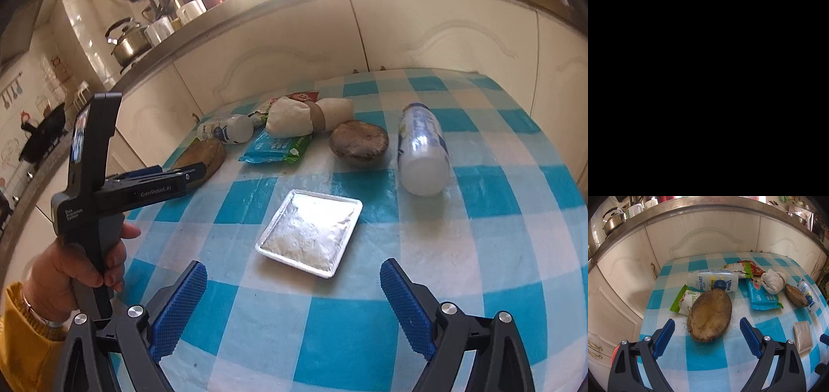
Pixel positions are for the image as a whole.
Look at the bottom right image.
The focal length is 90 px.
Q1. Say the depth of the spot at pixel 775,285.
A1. 130 millimeters

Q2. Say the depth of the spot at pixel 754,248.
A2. 304 millimeters

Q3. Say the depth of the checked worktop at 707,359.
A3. 105 millimeters

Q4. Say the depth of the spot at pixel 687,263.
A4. 276 millimeters

